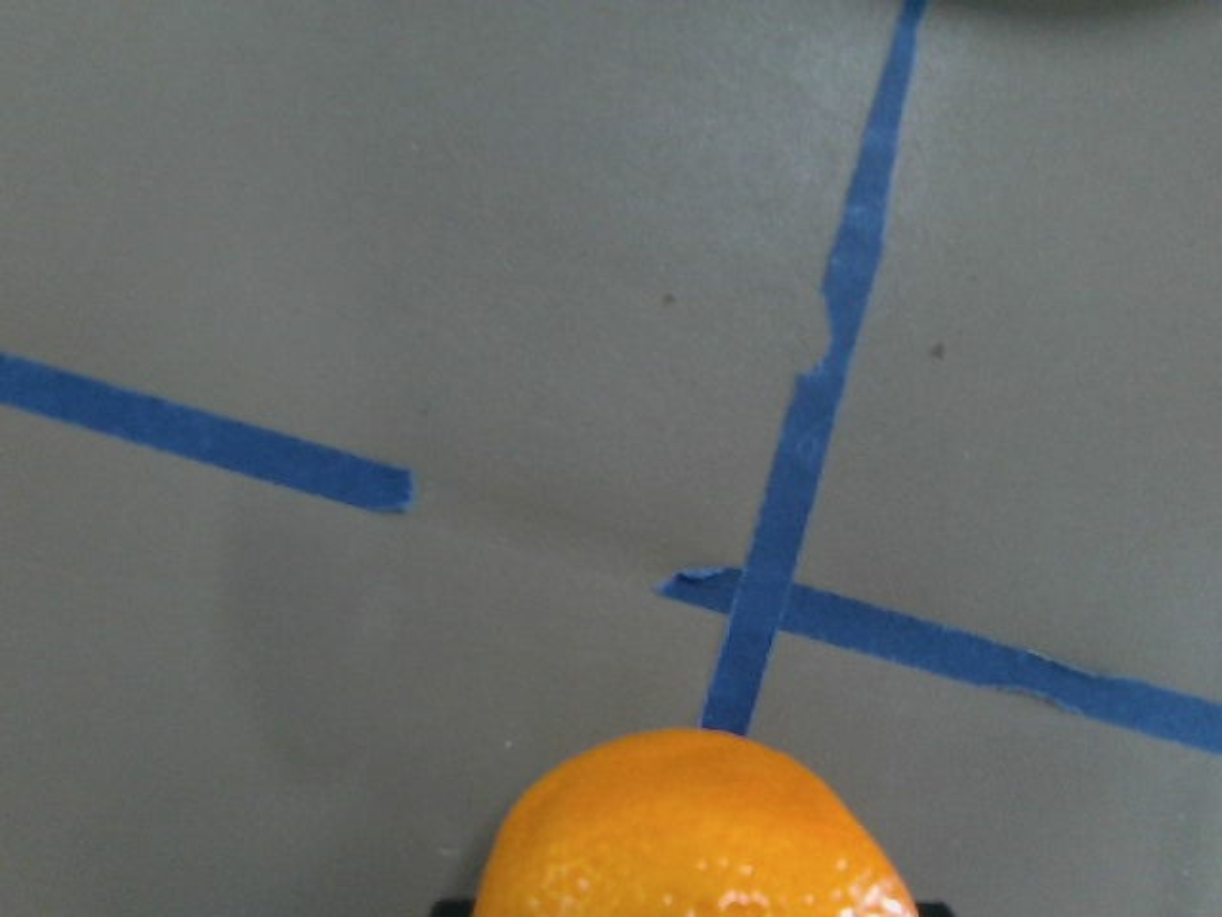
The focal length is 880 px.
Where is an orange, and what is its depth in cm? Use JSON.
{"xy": [673, 822], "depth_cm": 13.2}
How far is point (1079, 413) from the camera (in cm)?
17.9
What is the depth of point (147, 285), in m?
0.175
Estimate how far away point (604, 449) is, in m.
0.176
